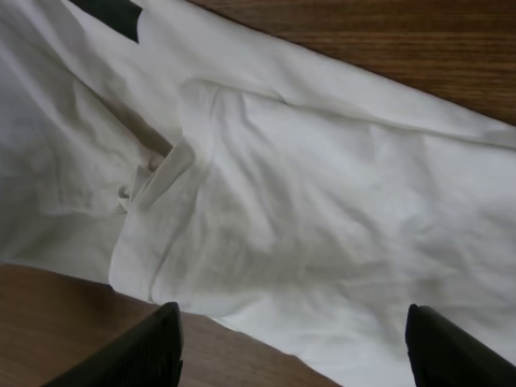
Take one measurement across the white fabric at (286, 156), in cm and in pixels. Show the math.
True size ~ 15.5 cm
Endpoints: (227, 325), (322, 57)
Size in the image = sqrt((322 - 227)**2 + (325 - 57)**2) = 284 px
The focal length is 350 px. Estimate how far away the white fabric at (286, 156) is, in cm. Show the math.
Distance = focal length * true size / size in the image = 350 * 15.5 / 284 = 19.1 cm
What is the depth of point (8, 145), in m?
0.232
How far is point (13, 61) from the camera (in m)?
0.226
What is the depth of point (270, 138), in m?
0.191
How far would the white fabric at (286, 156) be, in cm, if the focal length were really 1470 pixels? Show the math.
Distance = focal length * true size / size in the image = 1470 * 15.5 / 284 = 80.2 cm
